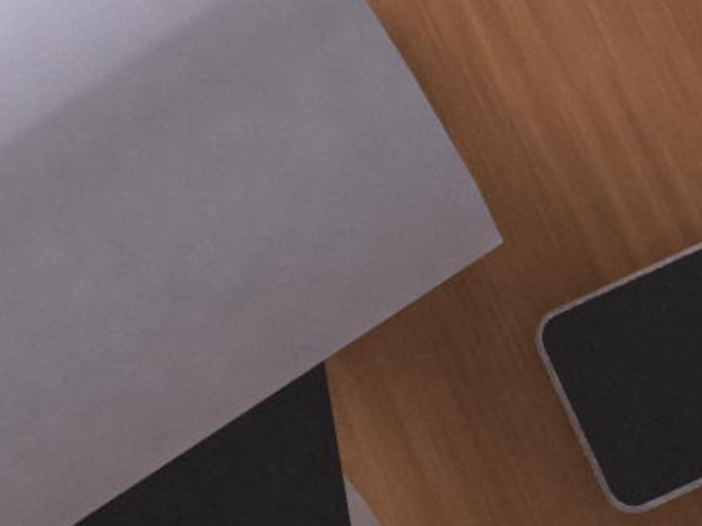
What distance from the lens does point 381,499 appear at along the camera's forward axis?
0.552 meters

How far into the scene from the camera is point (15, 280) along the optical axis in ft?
0.826

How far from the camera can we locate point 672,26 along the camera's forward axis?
0.568 m

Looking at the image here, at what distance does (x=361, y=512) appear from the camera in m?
0.438
